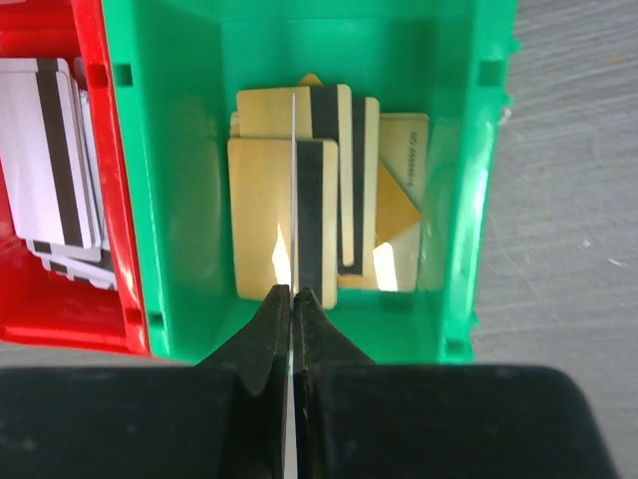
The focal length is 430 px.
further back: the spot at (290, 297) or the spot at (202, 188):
the spot at (202, 188)
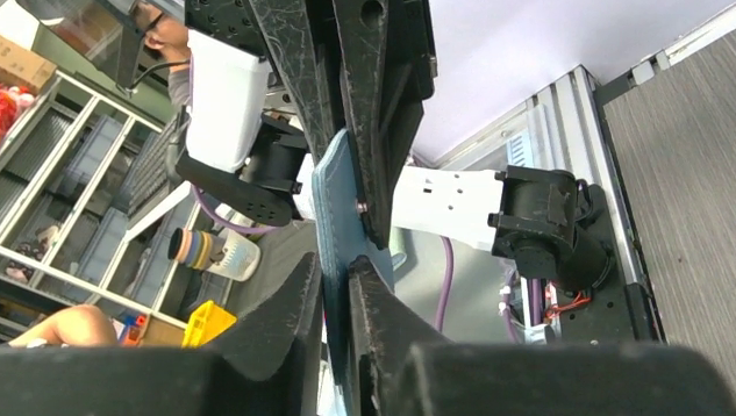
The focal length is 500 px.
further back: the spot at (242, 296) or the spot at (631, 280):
the spot at (242, 296)
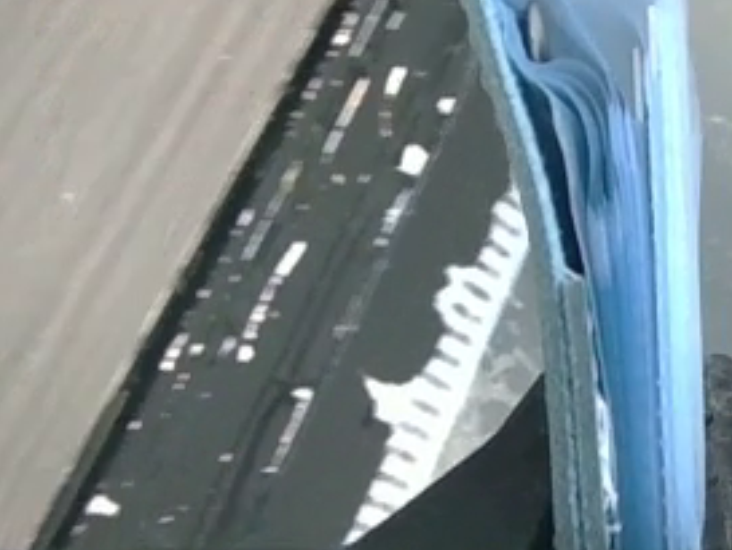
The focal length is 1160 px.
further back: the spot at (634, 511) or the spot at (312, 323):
the spot at (312, 323)
